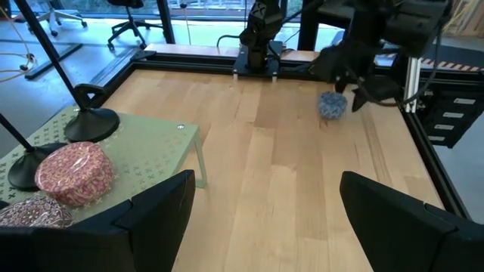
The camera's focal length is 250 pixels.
Estimate how far the round red patterned dish at [74, 174] sits to the left or right of the gripper tips. Report lengths in cm. A rough figure will do. Say it as you would aloud.

Seventeen centimetres left

Exercise: find the lateral displacement from the fingertips to the stand at [23, 171]. Report lengths in cm. A rough figure will do. Say it as you would aloud.

Twenty-six centimetres left

